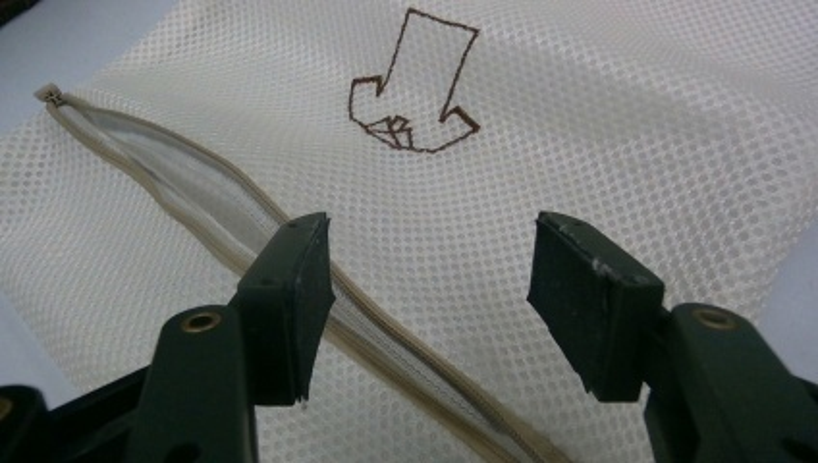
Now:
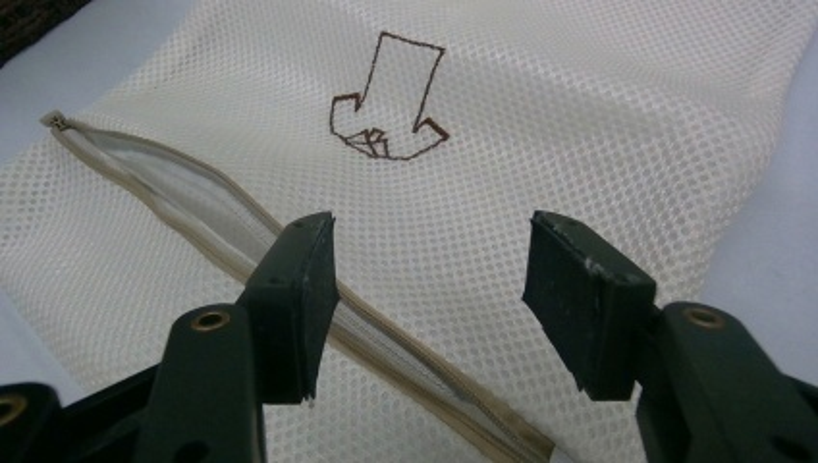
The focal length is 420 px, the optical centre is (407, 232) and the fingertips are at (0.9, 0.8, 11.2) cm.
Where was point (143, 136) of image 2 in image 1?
[145, 117]
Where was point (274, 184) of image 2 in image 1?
[288, 176]
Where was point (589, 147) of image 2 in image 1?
[637, 147]
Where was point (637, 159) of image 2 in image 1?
[692, 162]
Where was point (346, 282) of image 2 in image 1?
[357, 281]
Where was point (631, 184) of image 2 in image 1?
[685, 190]
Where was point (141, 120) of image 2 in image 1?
[144, 99]
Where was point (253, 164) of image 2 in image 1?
[266, 153]
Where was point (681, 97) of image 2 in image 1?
[748, 95]
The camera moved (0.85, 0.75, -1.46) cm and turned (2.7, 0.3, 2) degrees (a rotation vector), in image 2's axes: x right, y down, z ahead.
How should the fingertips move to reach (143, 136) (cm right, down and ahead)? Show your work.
In image 1: (145, 117)
Lens distortion: small
Corrected for the turn = (145, 117) rotated by (-2.7, -0.3, -2) degrees = (141, 147)
Disparity in y = 147 − 136 = 11 px
Pixels from centre = 147 − 232 = -85 px
Depth = (focal length × move down − pixels from centre × move ahead) / disparity = (420 × 0.75 − (-85) × (-1.46)) / 11 = (315 − 124.1) / 11 = 190.9 / 11 = 17.4 cm
Right of the camera = (x − centre x) × depth / focal length = (143 − 407) × 17.4 / 420 = -10.9 cm
Down from the camera = (y − centre y) × depth / focal length = (136 − 232) × 17.4 / 420 = -4.0 cm
From the fingertips = (right, down, depth) − fingertips = (-10.9, -4.0, 17.4) − (0.9, 0.8, 11.2) = (-11.8, -4.8, 6.2) cm
Between the fingers? no
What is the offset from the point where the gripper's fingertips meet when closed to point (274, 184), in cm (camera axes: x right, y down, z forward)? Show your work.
In image 1: (288, 176)
Lens distortion: small
Corrected for the turn = (288, 176) rotated by (-2.7, -0.3, -2) degrees = (285, 200)
Disparity in y = 200 − 184 = 16 px
Pixels from centre = 200 − 232 = -32 px
Depth = (focal length × move down − pixels from centre × move ahead) / disparity = (420 × 0.75 − (-32) × (-1.46)) / 16 = (315 − 46.72) / 16 = 268.28 / 16 = 16.8 cm
Right of the camera = (x − centre x) × depth / focal length = (274 − 407) × 16.8 / 420 = -5.3 cm
Down from the camera = (y − centre y) × depth / focal length = (184 − 232) × 16.8 / 420 = -1.9 cm
From the fingertips = (right, down, depth) − fingertips = (-5.3, -1.9, 16.8) − (0.9, 0.8, 11.2) = (-6.2, -2.7, 5.6) cm
Between the fingers? no
